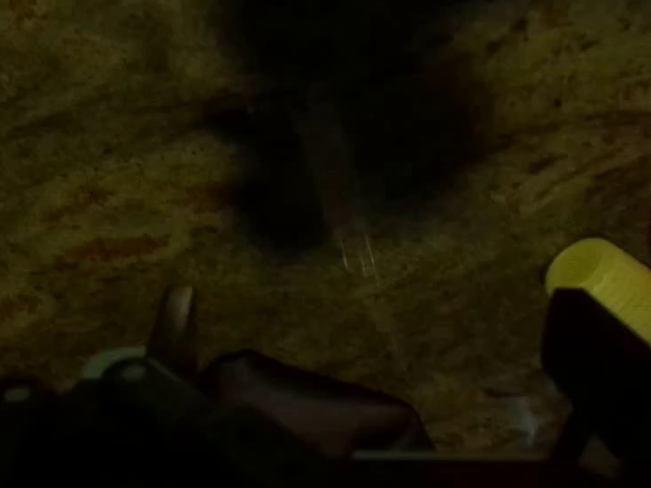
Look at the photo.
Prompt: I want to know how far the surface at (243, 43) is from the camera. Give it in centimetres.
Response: Roughly 40.9 cm from the viewpoint.

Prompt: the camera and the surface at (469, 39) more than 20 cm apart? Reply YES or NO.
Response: YES

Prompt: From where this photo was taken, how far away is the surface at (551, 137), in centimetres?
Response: Approximately 47.0 cm.

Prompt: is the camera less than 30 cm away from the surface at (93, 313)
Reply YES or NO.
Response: NO

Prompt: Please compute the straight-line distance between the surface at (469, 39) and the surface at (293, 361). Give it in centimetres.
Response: The distance is about 30.6 cm.

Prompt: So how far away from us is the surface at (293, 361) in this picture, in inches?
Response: 22.8 in from the camera.

